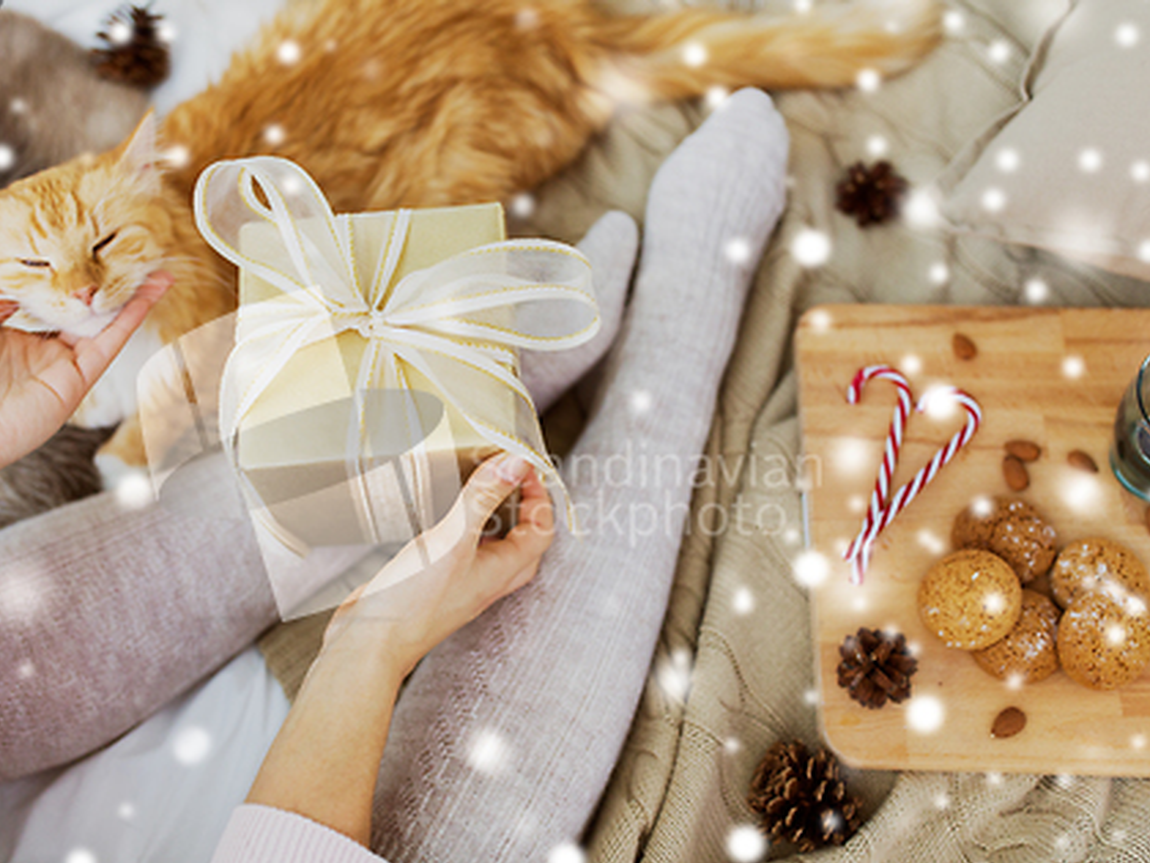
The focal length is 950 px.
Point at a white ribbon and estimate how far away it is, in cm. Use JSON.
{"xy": [384, 313], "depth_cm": 50.3}
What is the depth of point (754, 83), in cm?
80.4
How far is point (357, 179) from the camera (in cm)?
69.1
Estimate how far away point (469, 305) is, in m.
0.495
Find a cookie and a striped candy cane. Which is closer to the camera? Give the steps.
Cookie: at (970, 598), depth ≈ 55.5 cm
Striped candy cane: at (888, 447), depth ≈ 62.6 cm
Depths: 55.5 < 62.6
Closer to the camera: cookie
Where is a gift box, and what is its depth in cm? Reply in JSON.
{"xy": [376, 352], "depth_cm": 50.0}
